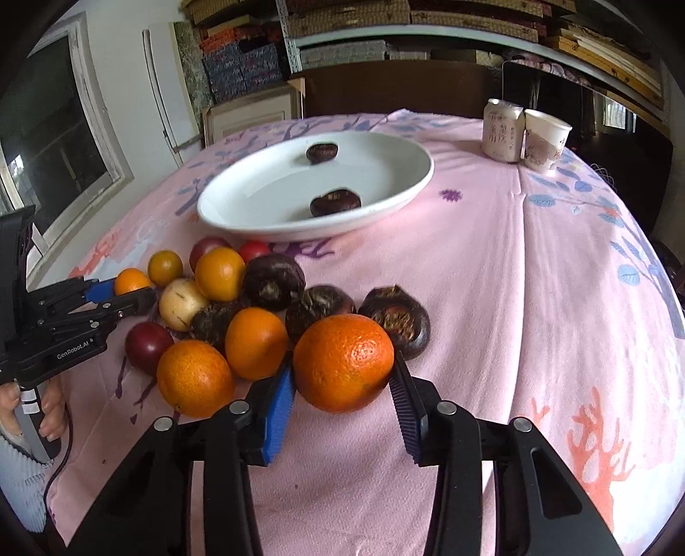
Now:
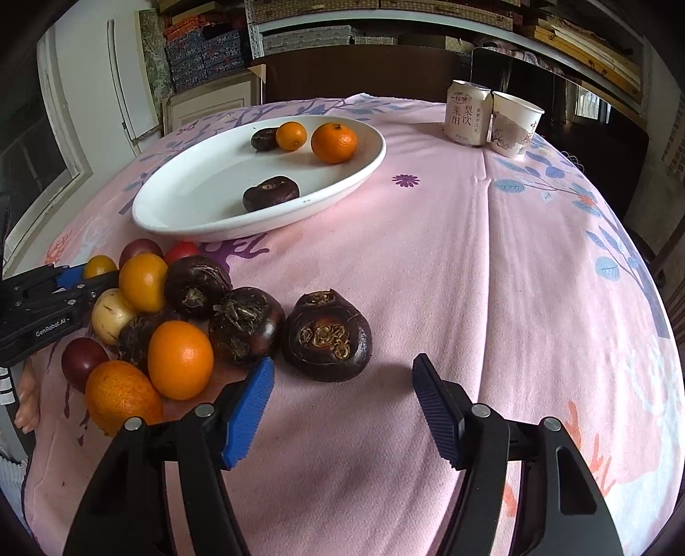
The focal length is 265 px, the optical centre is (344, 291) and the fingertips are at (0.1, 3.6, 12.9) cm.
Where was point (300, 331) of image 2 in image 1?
[373, 317]
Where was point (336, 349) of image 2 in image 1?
[403, 332]
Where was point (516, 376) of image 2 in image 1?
[547, 362]
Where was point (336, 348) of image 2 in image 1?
[403, 331]
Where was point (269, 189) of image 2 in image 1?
[334, 199]
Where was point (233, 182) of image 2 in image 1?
[294, 190]
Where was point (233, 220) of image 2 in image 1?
[302, 223]
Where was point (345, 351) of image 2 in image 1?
[410, 334]
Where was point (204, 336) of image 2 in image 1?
[281, 323]
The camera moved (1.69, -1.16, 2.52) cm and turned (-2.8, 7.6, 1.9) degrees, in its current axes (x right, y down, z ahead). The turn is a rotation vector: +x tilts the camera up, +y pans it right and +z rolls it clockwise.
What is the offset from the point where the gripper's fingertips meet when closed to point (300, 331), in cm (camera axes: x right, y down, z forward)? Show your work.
Same point in image 1: (373, 317)
Lens distortion: small
Without the rotation = (373, 317) rotated by (2.8, -7.6, -1.9) degrees = (338, 303)
Parallax in x = 338 - 300 = 38 px
Pixels from centre = 338 - 344 = -6 px
Depth = (focal length * move right - pixels from centre * move ahead) / parallax = (265 * 1.69 - (-6) * 2.52) / 38 = (447.85 - (-15.12)) / 38 = 462.97 / 38 = 12.2 cm
Right of the camera = (x - centre x) * depth / focal length = (300 - 344) * 12.2 / 265 = -2.0 cm
Down from the camera = (y - centre y) * depth / focal length = (331 - 291) * 12.2 / 265 = 1.8 cm
Offset = (right, down, depth) - fingertips = (-2.0, 1.8, 12.2) - (0.1, 3.6, 12.9) = (-2.1, -1.8, -0.7) cm
Is that point where the fingertips would close? no
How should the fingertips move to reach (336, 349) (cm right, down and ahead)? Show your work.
Same point in image 1: (403, 332)
Lens distortion: small
Without the rotation = (403, 332) rotated by (2.8, -7.6, -1.9) degrees = (368, 317)
Parallax in x = 368 - 336 = 32 px
Pixels from centre = 368 - 344 = 24 px
Depth = (focal length * move right - pixels from centre * move ahead) / parallax = (265 * 1.69 - 24 * 2.52) / 32 = (447.85 - 60.48) / 32 = 387.37 / 32 = 12.1 cm
Right of the camera = (x - centre x) * depth / focal length = (336 - 344) * 12.1 / 265 = -0.4 cm
Down from the camera = (y - centre y) * depth / focal length = (349 - 291) * 12.1 / 265 = 2.6 cm
Offset = (right, down, depth) - fingertips = (-0.4, 2.6, 12.1) - (0.1, 3.6, 12.9) = (-0.5, -1.0, -0.8) cm
Is that point where the fingertips would close? maybe
